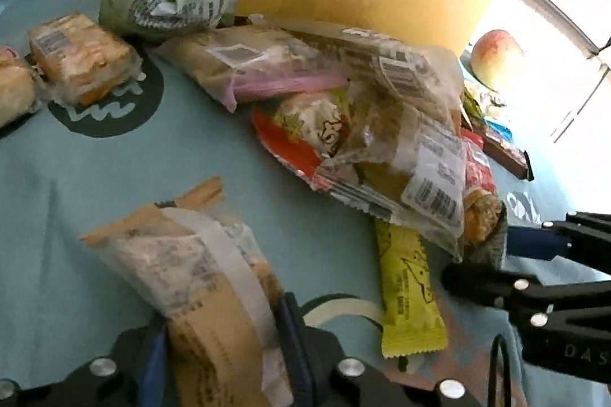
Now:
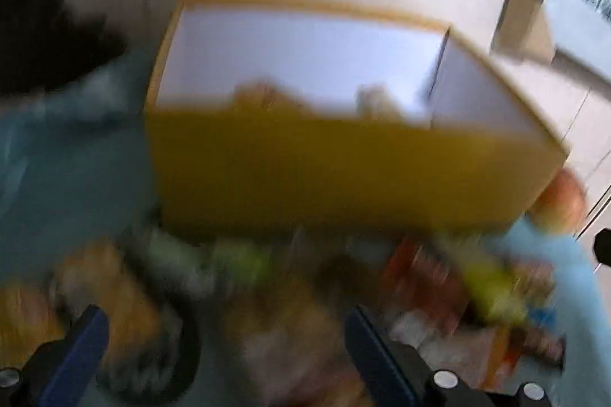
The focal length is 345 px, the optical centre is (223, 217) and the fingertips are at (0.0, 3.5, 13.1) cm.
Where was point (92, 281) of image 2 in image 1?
[65, 29]
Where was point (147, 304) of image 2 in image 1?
[114, 44]
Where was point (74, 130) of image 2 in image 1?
out of view
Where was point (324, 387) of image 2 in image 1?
[294, 83]
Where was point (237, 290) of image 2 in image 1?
[204, 16]
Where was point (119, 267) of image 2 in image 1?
[91, 24]
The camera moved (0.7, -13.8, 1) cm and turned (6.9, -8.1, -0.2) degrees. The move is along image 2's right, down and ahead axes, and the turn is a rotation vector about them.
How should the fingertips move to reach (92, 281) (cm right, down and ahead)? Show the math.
Same point in image 1: (65, 29)
Lens distortion: too large to triangulate
Depth by eye ≈ 19.9 cm
Right of the camera ≈ -8.1 cm
Down from the camera ≈ 4.0 cm
From the fingertips = (right, down, depth) − fingertips = (-8.1, 4.0, 19.9) − (0.0, 3.5, 13.1) = (-8.1, 0.5, 6.8) cm
If I closed now, would that point be between the fingertips? no
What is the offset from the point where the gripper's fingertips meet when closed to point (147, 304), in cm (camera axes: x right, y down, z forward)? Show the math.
Same point in image 1: (114, 44)
Lens distortion: too large to triangulate
Depth by eye ≈ 19.5 cm
Right of the camera ≈ -4.5 cm
Down from the camera ≈ 5.2 cm
From the fingertips = (right, down, depth) − fingertips = (-4.5, 5.2, 19.5) − (0.0, 3.5, 13.1) = (-4.5, 1.7, 6.4) cm
If I closed now, would that point be between the fingertips? no
